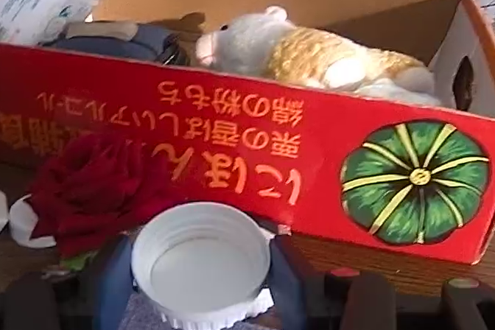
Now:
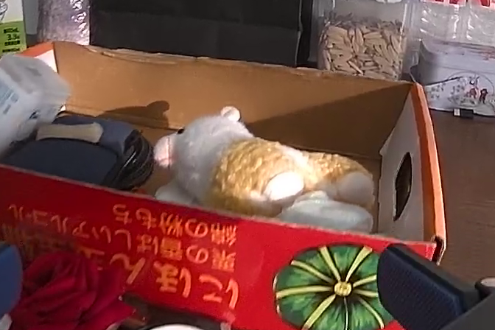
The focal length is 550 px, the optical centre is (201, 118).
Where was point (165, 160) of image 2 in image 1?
[208, 57]
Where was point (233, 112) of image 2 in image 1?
[280, 11]
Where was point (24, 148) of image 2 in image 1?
[53, 46]
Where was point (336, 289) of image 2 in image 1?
[413, 177]
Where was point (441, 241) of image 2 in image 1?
out of view
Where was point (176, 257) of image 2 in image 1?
[230, 143]
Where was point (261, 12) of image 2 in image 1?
out of view
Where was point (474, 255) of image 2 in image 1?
out of view
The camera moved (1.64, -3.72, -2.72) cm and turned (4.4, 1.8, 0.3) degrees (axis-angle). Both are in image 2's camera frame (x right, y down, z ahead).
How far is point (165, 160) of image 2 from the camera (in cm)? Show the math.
Same point in image 1: (208, 57)
Lens distortion: small
Without the rotation = (208, 57) rotated by (-4.4, -1.8, -0.3) degrees = (191, 99)
Parallax in y = 99 - 160 = -61 px
Pixels from centre = 99 - 118 = -19 px
Depth = (focal length · move down - pixels from centre · move ahead) / parallax = (550 · (-3.72) - (-19) · (-2.72)) / (-61) = (-2046 - 51.68) / (-61) = -2097.68 / (-61) = 34.4 cm
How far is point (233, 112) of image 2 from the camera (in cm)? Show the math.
Same point in image 1: (280, 11)
Lens distortion: small
Without the rotation = (280, 11) rotated by (-4.4, -1.8, -0.3) degrees = (261, 54)
Parallax in y = 54 - 112 = -58 px
Pixels from centre = 54 - 118 = -64 px
Depth = (focal length · move down - pixels from centre · move ahead) / parallax = (550 · (-3.72) - (-64) · (-2.72)) / (-58) = (-2046 - 174.08) / (-58) = -2220.08 / (-58) = 38.3 cm
